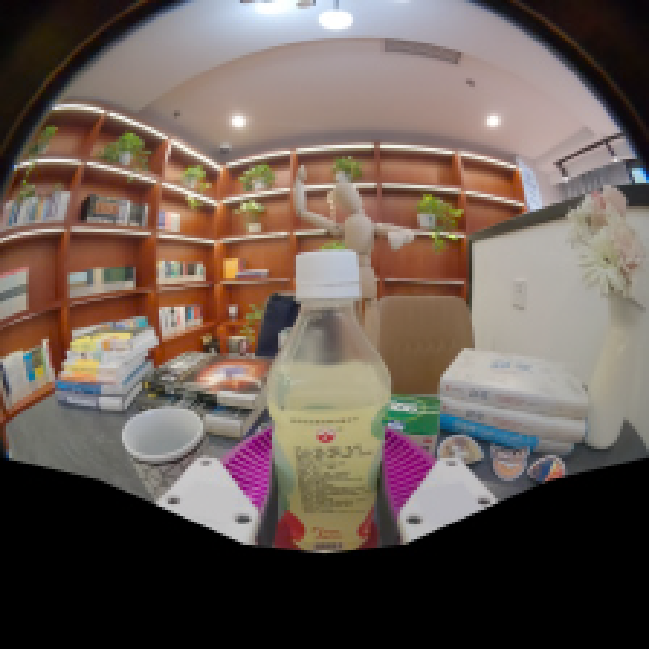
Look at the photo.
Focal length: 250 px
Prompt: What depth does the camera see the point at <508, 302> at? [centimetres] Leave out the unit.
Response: 74.9

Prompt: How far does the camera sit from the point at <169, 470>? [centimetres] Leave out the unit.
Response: 12.9

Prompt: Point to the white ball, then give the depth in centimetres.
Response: not in this picture

